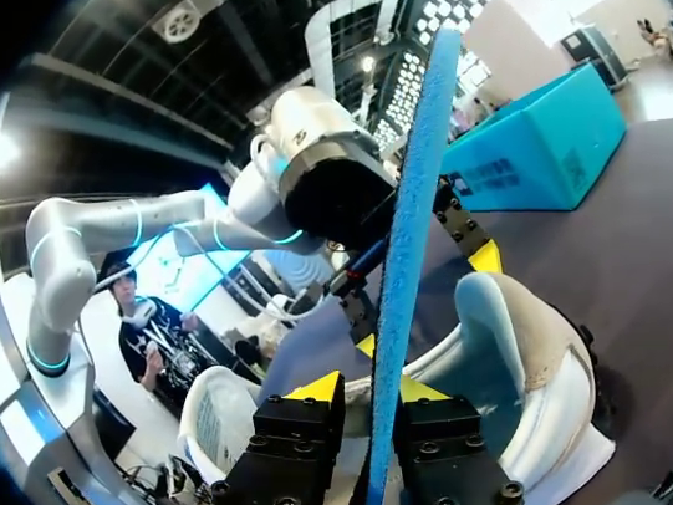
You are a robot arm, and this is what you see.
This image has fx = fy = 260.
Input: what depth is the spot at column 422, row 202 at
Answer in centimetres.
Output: Maybe 5.4 centimetres.
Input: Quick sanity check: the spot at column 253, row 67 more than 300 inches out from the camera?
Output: no
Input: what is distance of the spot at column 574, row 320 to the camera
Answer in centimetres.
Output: 13.4 centimetres or so.
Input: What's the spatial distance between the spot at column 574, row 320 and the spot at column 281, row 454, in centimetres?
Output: The distance is about 21.3 centimetres.
